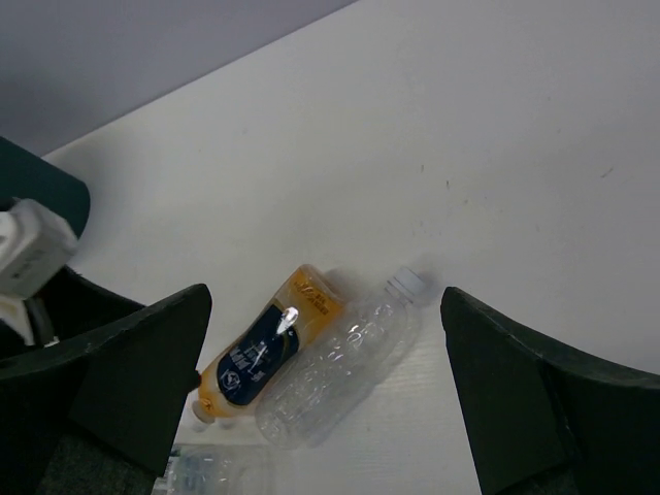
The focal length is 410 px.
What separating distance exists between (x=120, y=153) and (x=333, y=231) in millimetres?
445

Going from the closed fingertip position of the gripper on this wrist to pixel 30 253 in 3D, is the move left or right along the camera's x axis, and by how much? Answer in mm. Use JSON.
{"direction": "left", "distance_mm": 148}

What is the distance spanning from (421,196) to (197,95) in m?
0.417

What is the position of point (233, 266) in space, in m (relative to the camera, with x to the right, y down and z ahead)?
(-0.134, 0.028, 0.513)

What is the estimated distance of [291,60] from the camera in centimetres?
57.6

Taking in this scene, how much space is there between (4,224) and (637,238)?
447 millimetres

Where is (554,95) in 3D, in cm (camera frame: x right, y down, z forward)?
(22.0, -15.2, 41.0)

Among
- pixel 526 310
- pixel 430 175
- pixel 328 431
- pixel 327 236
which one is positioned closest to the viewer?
pixel 526 310

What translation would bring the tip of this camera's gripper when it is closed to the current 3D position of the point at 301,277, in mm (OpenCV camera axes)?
(-31, 14, 250)

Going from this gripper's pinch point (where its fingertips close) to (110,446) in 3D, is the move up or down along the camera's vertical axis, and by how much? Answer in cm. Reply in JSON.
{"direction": "down", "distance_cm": 2.5}

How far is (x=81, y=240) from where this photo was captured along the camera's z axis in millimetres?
655

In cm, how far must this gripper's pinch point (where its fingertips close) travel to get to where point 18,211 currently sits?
16.6

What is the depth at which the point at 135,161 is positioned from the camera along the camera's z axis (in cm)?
65.6

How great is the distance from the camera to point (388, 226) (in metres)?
0.442

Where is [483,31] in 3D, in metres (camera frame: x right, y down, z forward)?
(0.167, -0.246, 0.464)

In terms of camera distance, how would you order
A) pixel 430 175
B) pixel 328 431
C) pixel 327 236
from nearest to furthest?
pixel 328 431, pixel 430 175, pixel 327 236

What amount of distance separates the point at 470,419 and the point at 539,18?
478 mm

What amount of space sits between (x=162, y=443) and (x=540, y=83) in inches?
18.12

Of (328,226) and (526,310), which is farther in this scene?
(328,226)

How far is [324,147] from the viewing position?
1.665 feet

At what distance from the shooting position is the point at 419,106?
0.469 metres

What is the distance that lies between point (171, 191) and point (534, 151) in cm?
48.7

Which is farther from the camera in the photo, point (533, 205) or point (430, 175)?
point (430, 175)

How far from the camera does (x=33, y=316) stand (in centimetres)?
22.3

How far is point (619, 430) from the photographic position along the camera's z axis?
54 millimetres

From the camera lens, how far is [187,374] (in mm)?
131
